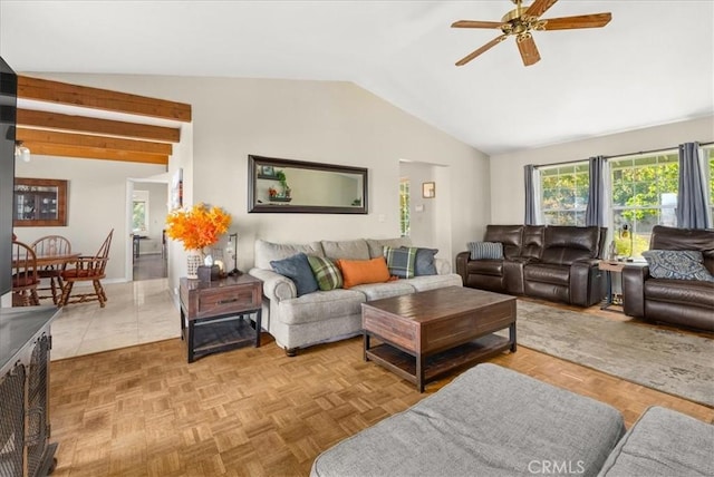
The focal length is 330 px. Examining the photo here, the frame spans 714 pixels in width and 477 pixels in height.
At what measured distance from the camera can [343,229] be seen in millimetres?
4379

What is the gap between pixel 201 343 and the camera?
2.99 meters

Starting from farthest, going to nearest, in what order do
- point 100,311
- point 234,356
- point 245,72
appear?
point 100,311 > point 245,72 > point 234,356

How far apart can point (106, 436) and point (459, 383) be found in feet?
6.05

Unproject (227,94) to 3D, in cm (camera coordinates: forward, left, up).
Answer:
(355, 138, 154)

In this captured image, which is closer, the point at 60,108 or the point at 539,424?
the point at 539,424

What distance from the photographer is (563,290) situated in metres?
4.29

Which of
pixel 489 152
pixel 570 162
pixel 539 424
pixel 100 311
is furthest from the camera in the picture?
pixel 489 152

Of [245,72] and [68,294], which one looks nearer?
[245,72]

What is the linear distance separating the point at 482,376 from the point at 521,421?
12.8 inches

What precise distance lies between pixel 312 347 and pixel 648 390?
2452 mm

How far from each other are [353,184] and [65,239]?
192 inches

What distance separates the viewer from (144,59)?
113 inches

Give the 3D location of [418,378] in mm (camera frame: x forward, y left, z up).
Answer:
(2215, -410, -927)

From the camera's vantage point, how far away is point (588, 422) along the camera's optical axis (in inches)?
43.9

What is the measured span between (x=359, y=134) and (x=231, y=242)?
2.22 meters

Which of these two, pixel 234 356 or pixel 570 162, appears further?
pixel 570 162

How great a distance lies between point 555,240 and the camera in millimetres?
4895

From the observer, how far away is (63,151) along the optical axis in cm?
539

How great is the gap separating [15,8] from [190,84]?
58.6 inches

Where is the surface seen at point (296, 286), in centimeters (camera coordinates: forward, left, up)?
(299, 54, -43)

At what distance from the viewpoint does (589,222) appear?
15.8 feet

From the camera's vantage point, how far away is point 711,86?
11.1 ft
